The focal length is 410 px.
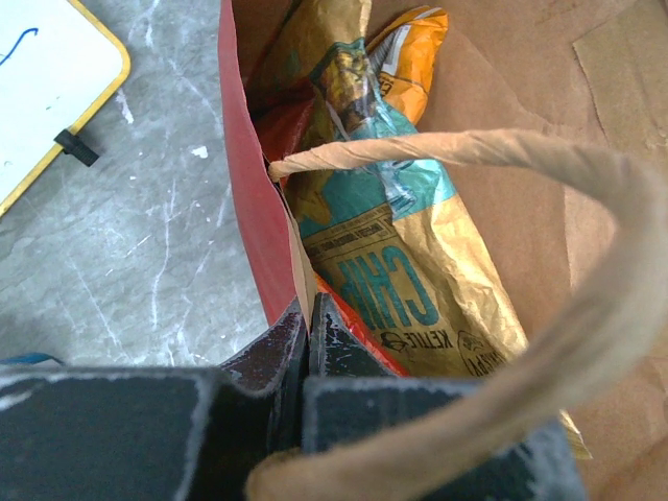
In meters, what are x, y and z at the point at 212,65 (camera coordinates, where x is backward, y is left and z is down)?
(-0.377, 0.112, -0.174)

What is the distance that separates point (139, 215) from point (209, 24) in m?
0.19

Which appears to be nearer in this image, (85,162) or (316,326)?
(316,326)

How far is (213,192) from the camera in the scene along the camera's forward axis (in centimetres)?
36.9

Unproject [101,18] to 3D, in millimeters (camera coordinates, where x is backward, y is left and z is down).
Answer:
(-365, 209, -212)

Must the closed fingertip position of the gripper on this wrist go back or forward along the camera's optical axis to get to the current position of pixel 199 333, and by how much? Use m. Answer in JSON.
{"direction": "forward", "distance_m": 0.208}

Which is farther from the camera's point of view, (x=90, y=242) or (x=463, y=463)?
(x=90, y=242)

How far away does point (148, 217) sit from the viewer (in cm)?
35.8

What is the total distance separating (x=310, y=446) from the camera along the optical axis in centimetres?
3.1

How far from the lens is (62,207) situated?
34.8 cm

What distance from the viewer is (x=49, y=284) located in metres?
0.34

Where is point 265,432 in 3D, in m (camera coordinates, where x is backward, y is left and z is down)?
(-0.051, 0.008, 0.022)

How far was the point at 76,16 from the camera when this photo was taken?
313mm

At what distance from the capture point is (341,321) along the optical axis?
113 mm

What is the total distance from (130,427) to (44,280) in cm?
38.4

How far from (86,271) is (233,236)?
0.417 ft

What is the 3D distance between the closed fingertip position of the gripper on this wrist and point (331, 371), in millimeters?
71

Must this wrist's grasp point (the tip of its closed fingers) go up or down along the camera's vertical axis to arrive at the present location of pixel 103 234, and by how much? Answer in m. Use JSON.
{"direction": "up", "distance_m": 0.035}

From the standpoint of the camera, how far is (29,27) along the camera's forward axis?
29.9cm

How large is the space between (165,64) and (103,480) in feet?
1.36

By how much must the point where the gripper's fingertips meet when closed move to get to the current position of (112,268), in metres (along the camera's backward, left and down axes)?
(-0.201, 0.192, -0.005)

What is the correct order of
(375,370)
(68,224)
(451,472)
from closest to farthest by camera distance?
1. (451,472)
2. (375,370)
3. (68,224)

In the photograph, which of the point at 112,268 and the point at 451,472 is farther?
the point at 112,268

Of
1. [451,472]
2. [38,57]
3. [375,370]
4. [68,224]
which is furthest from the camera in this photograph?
[68,224]

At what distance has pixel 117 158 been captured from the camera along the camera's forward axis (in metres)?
0.36

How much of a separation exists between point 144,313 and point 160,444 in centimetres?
35.6

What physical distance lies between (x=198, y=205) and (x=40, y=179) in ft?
0.44
